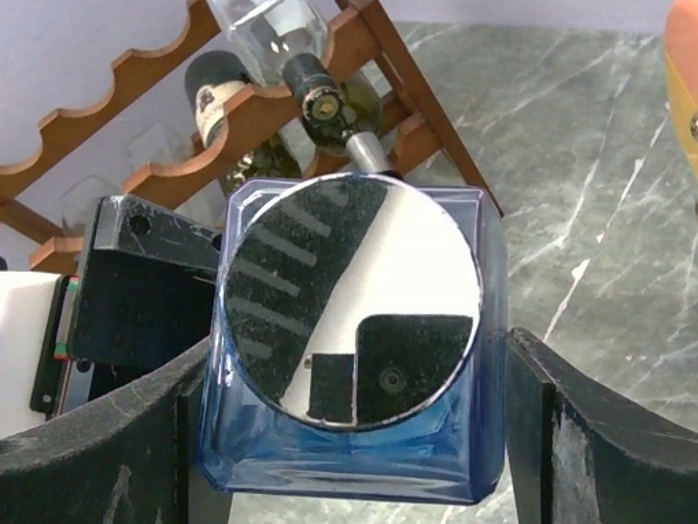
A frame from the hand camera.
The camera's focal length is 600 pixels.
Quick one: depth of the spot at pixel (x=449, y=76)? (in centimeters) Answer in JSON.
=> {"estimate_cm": 74.1}
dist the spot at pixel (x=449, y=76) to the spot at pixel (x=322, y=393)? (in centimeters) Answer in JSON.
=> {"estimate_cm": 70.4}
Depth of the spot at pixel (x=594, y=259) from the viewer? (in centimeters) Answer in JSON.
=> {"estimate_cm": 50.8}
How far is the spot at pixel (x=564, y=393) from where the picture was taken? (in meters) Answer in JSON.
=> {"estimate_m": 0.094}
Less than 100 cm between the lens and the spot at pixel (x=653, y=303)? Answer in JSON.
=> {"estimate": true}
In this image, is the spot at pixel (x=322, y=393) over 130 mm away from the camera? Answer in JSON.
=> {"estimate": false}
